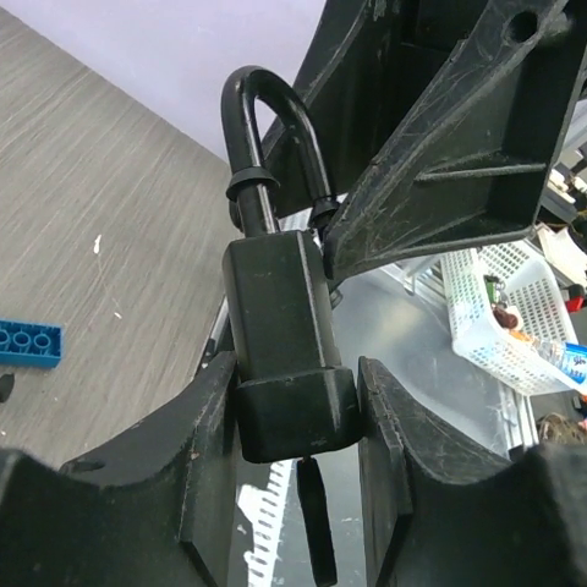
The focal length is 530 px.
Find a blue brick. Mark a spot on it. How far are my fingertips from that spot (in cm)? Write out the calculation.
Where the fingertips would meet: pixel (294, 360), depth ≈ 14.9 cm
Blue brick: pixel (12, 343), depth ≈ 43.5 cm
Forward = object depth − fingertip depth = 43.5 − 14.9 = 28.6 cm
Right of the fingertips ≈ -24.0 cm
Down from the fingertips ≈ 2.2 cm
Total distance = √(forward² + right² + down²) = √(28.6² + (-24.0)² + 2.2²) = 37.4 cm
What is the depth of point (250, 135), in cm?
12.8
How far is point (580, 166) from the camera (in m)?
0.879
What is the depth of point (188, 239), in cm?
66.1
